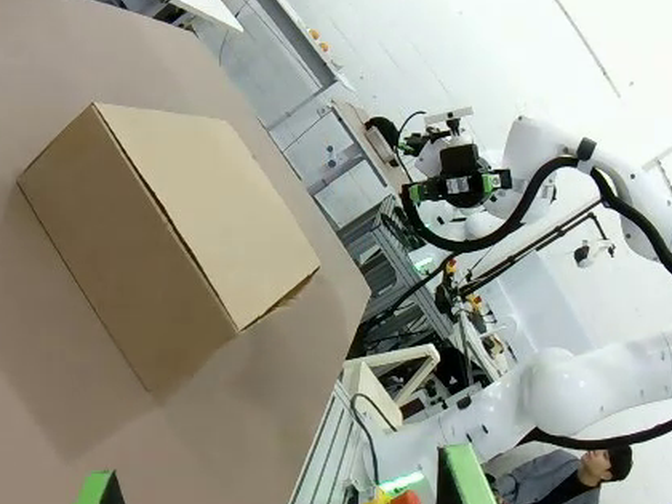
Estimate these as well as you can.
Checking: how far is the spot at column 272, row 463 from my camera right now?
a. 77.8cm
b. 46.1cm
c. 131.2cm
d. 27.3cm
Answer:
b
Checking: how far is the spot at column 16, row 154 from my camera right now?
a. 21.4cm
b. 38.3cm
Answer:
b
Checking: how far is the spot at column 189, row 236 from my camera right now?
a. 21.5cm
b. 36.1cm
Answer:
b
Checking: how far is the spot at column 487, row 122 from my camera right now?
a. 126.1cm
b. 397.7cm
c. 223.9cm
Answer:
b
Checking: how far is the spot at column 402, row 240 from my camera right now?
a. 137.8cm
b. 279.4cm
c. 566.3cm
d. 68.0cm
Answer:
b
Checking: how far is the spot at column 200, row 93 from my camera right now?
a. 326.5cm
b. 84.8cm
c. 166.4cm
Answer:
b
